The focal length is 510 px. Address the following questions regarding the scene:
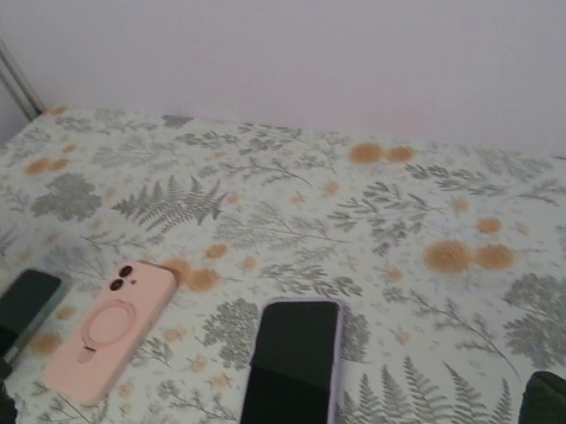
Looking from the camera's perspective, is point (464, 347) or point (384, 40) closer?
point (464, 347)

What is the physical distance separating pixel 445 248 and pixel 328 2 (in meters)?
0.27

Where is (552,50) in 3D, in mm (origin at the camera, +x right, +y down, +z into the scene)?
(239, -144, 466)

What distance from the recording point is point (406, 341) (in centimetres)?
42.4

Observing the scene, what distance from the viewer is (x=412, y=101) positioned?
1.872 feet

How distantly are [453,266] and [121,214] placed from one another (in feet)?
1.29

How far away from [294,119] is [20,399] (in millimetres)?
446

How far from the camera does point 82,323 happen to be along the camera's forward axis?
50.1cm

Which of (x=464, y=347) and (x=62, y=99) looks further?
(x=62, y=99)

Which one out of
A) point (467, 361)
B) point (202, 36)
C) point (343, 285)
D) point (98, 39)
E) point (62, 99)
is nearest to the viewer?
point (467, 361)

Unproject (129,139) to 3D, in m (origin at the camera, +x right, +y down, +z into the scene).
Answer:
(-0.230, -0.108, 0.755)

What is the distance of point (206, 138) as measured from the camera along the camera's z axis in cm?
71.1

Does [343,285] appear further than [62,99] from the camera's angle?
No

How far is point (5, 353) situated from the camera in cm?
50.1

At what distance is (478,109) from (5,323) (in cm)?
54.8

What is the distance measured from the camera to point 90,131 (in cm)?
80.2

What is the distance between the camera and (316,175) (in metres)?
0.60

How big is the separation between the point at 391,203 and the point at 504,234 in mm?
114

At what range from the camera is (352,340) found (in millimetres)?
436

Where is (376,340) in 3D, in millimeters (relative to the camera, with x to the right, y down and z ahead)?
(78, 108, 431)

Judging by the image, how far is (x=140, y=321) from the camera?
48.9 cm

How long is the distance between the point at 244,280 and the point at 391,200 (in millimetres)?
177

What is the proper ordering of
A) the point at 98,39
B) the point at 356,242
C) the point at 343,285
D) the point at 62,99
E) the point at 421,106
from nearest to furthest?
the point at 343,285 → the point at 356,242 → the point at 421,106 → the point at 98,39 → the point at 62,99
